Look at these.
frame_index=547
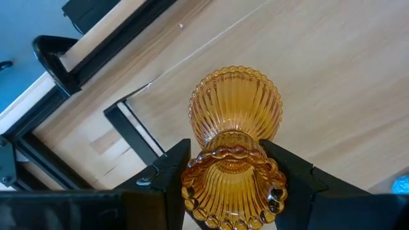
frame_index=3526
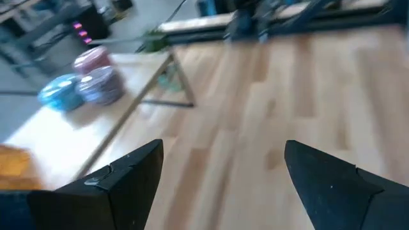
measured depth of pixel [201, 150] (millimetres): 416
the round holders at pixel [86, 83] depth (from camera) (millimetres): 316
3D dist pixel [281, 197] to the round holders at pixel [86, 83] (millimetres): 347
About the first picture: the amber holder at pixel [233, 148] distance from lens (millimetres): 76
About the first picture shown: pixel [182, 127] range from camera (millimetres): 166
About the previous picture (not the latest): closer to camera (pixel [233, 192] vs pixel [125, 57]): pixel [233, 192]
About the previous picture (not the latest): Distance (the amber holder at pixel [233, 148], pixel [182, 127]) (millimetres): 94
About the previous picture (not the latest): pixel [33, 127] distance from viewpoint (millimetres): 303
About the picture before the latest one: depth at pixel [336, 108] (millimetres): 167
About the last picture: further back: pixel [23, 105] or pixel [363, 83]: pixel [23, 105]
